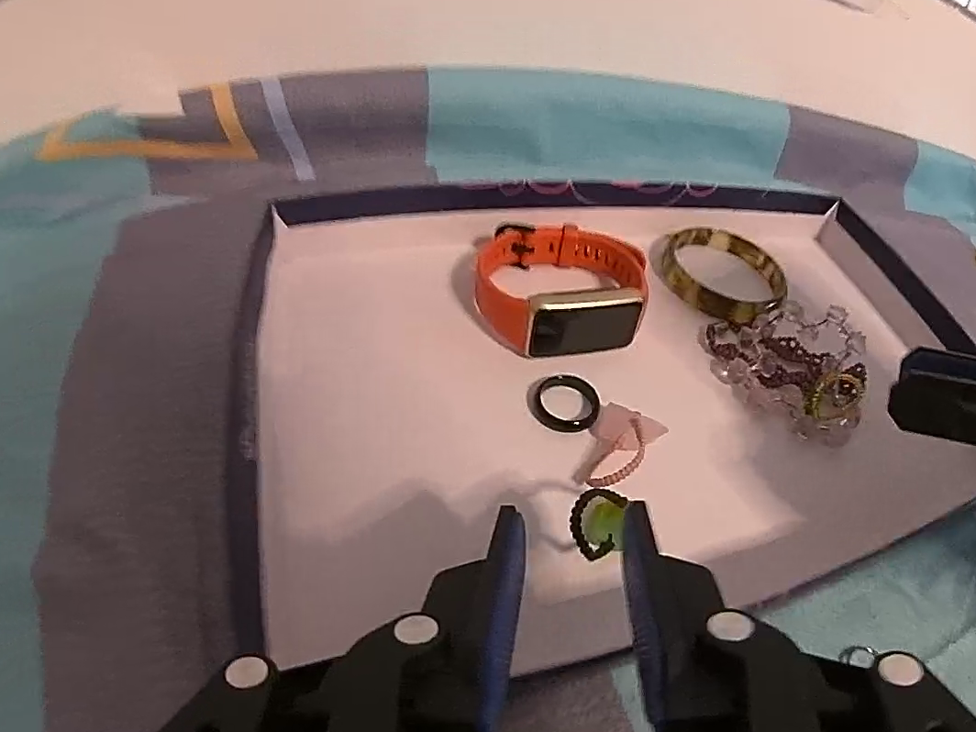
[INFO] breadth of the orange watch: 62 millimeters.
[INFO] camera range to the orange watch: 192 millimeters.
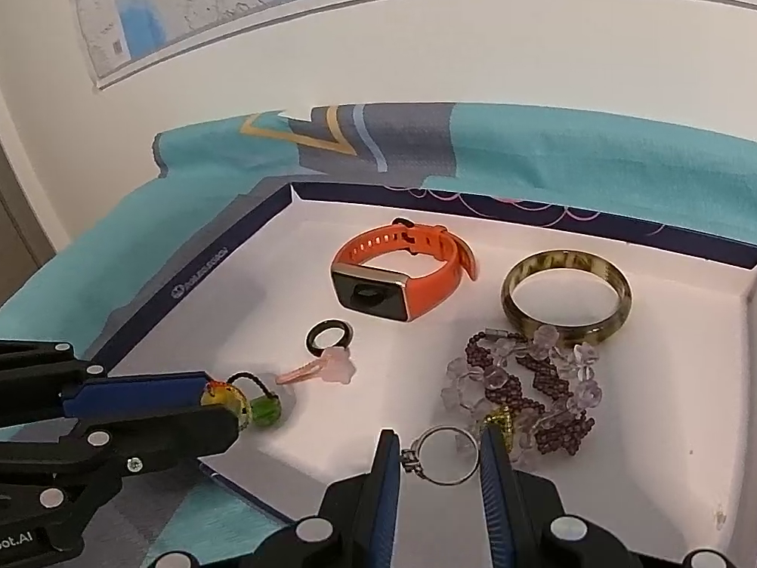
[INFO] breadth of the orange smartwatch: 70 millimeters.
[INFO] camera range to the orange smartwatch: 217 millimeters.
